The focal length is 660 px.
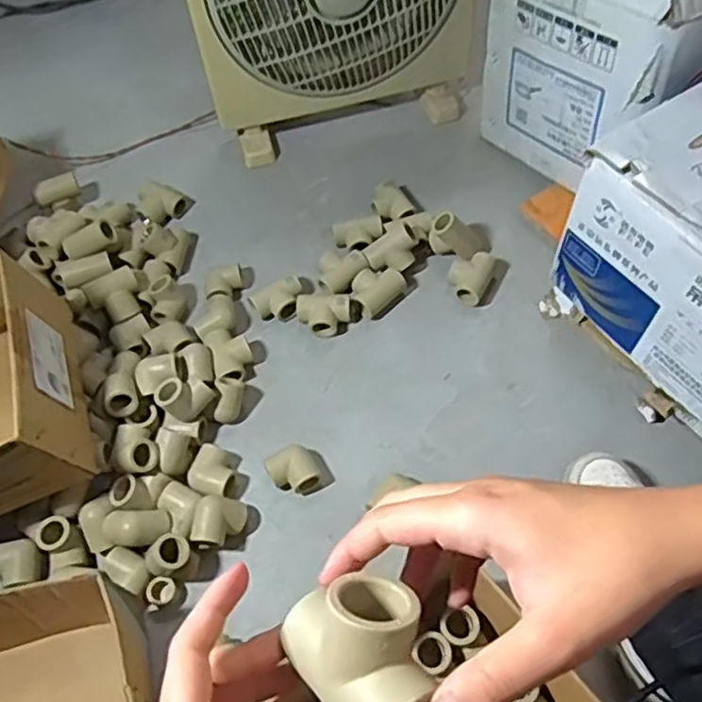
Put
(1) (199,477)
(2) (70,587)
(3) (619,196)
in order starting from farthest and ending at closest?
(1) (199,477)
(3) (619,196)
(2) (70,587)

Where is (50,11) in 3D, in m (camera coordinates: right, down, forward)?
(-0.526, -0.593, 1.146)

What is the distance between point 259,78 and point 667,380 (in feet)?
2.027

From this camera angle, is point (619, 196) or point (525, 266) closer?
point (619, 196)

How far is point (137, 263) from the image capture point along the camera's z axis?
2.780 ft

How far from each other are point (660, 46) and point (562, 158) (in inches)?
8.06

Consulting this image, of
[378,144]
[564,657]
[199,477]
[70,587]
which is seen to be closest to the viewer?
[564,657]

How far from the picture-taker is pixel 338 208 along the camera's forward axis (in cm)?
91.4

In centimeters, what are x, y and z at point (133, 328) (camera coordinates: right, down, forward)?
(-26.0, -2.6, 78.2)

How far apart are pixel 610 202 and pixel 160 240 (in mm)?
536

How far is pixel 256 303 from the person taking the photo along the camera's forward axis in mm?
807

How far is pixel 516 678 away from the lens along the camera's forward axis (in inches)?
8.10

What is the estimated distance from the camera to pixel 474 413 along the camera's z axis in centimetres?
74.2

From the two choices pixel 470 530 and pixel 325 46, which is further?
pixel 325 46

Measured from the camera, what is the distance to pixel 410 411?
742 millimetres

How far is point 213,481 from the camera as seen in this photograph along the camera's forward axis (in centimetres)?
68.3

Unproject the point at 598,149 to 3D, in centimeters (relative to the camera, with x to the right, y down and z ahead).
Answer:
(23.4, -19.1, 62.0)

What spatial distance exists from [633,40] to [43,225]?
72.5cm

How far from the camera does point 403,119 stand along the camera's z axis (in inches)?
38.19

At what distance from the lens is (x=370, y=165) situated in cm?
94.7

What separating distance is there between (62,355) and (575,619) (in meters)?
0.598

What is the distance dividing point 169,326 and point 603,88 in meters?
0.569

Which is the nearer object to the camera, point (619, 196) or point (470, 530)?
point (470, 530)
